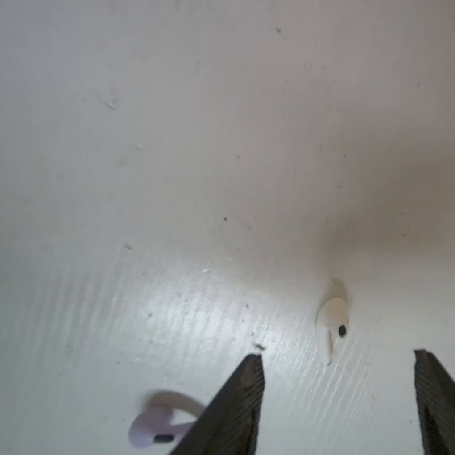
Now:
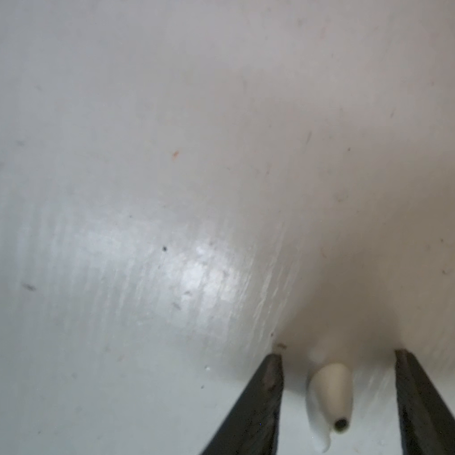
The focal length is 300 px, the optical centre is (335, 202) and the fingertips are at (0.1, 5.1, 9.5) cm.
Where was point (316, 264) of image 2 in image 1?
[323, 229]
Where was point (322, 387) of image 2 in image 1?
[329, 310]
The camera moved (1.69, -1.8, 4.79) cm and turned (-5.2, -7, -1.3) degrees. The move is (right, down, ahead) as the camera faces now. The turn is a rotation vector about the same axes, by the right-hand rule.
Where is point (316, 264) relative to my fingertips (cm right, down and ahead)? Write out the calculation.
In image 1: (323, 229)
Lens distortion: small
Corrected for the turn = (323, 229) rotated by (5.2, 7, 1.3) degrees = (359, 202)
Shift in y = 202 − 264 = -62 px
Pixels from centre = 202 − 202 = 0 px
Depth = (focal length × move down − pixels from centre × move ahead) ÷ shift = (300 × (-1.8) − 0 × 4.79) ÷ (-62) = (-540 − 0) ÷ (-62) = -540 ÷ (-62) = 8.7 cm
Right of the camera = (x − centre x) × depth ÷ focal length = (316 − 335) × 8.7 ÷ 300 = -0.6 cm
Down from the camera = (y − centre y) × depth ÷ focal length = (264 − 202) × 8.7 ÷ 300 = 1.8 cm
From the fingertips = (right, down, depth) − fingertips = (-0.6, 1.8, 8.7) − (0.1, 5.1, 9.5) = (-0.7, -3.3, -0.8) cm
If I closed now, would that point be between the fingertips? no
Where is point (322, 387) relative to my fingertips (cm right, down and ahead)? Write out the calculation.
In image 1: (329, 310)
Lens distortion: small
Corrected for the turn = (329, 310) rotated by (5.2, 7, 1.3) degrees = (363, 281)
Shift in y = 281 − 387 = -106 px
Pixels from centre = 281 − 202 = 79 px
Depth = (focal length × move down − pixels from centre × move ahead) ÷ shift = (300 × (-1.8) − 79 × 4.79) ÷ (-106) = (-540 − 378.41) ÷ (-106) = -918.41 ÷ (-106) = 8.7 cm
Right of the camera ≈ -0.4 cm
Down from the camera ≈ 5.0 cm
From the fingertips = (right, down, depth) − fingertips = (-0.4, 5.0, 8.7) − (0.1, 5.1, 9.5) = (-0.5, -0.1, -0.8) cm
If I closed now, would that point be between the fingertips? yes
